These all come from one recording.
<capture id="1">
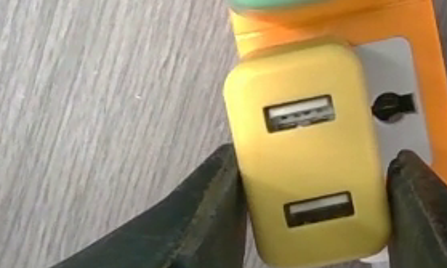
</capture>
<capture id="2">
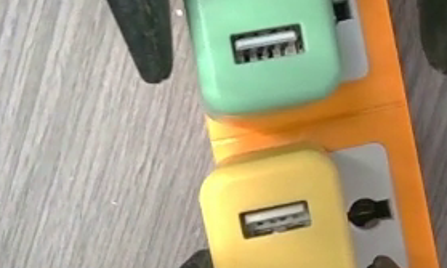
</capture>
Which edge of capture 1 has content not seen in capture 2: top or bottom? bottom
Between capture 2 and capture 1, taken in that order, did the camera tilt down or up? down
